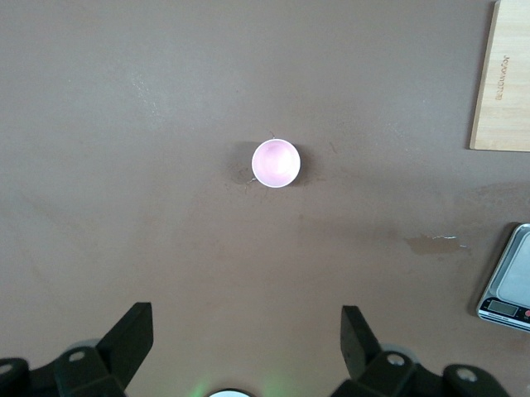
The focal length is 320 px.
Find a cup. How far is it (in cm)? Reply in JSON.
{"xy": [275, 162], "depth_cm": 55.7}
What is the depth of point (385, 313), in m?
0.65
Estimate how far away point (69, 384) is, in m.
0.09
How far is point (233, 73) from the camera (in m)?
0.56
